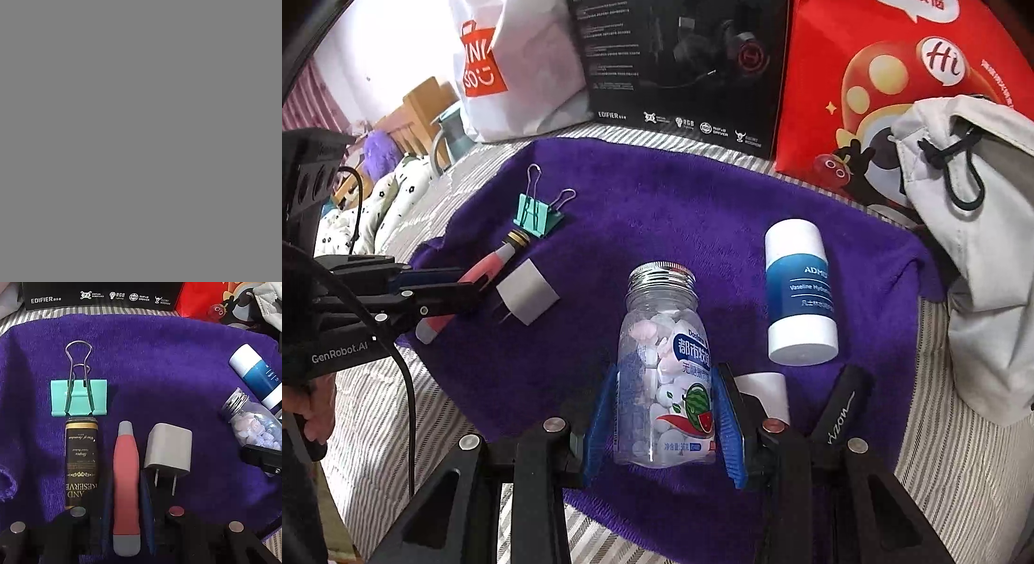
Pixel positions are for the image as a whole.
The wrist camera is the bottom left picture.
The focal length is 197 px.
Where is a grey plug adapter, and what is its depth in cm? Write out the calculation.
Position in the image: (169, 448)
Edges: (145, 455), (190, 462)
Size in pixels = √((190 − 145)² + (462 − 455)²) = 46 px
Real size ≈ 2.9 cm
Depth = focal length × real size / size in pixels = 197 × 2.9 / 46 = 12.4 cm
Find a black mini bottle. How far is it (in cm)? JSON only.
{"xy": [82, 461], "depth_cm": 12.1}
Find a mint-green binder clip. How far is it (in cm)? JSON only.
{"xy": [79, 398], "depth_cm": 13.8}
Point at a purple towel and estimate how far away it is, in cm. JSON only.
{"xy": [161, 368], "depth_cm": 18.2}
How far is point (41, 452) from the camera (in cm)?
12.6
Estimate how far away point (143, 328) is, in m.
0.172
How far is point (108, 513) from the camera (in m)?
0.085
